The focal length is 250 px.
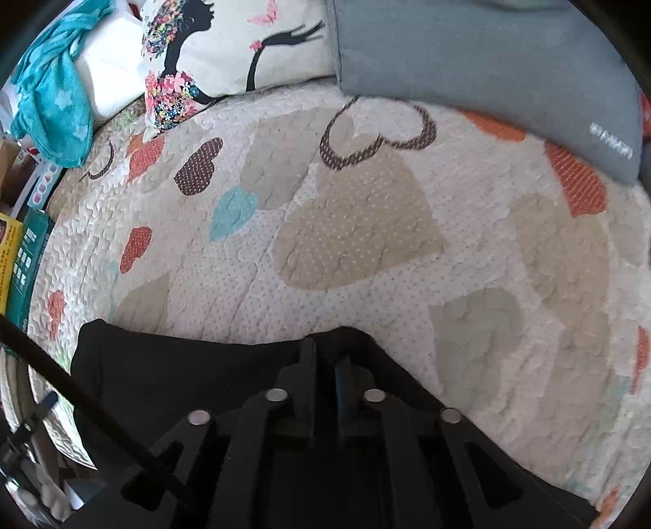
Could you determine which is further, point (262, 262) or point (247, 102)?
point (247, 102)

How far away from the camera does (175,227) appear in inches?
8.84

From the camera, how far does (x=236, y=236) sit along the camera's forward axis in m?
0.194

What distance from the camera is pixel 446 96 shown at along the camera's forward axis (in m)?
0.168

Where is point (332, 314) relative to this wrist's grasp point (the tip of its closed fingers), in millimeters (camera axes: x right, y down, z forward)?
(5, -16, 17)

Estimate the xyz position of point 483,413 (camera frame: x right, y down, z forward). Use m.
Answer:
(0.090, 0.075, 0.103)

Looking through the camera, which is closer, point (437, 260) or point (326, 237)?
point (437, 260)

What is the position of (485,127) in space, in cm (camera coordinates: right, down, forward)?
(14.9, -13.9, 16.0)

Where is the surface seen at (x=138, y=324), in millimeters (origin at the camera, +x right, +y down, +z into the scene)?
(-182, 44, 196)

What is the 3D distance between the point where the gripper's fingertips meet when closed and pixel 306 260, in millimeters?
62

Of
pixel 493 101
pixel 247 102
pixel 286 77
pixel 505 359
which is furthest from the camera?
pixel 247 102

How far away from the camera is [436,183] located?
156 mm

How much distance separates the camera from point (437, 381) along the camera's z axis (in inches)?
4.64

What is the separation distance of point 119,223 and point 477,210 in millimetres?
418

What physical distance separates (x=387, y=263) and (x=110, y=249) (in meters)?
0.353

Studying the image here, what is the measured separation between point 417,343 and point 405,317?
16 mm

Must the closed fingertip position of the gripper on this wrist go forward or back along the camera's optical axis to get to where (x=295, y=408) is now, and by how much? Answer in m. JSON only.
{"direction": "back", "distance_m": 0.054}

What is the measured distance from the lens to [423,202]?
0.504 feet

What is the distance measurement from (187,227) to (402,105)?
9.59 inches

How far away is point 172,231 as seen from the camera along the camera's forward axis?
22.4 cm

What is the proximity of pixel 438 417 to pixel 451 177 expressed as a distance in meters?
0.158

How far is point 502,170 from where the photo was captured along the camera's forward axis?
0.144 meters

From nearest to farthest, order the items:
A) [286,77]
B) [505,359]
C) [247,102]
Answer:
[505,359]
[286,77]
[247,102]

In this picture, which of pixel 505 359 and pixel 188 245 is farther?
pixel 188 245

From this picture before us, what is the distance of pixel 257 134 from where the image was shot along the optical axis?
0.232 m

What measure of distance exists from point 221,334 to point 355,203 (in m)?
0.132

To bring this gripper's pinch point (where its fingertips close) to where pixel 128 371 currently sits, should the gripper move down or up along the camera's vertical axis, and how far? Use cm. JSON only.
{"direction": "down", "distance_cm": 4.3}
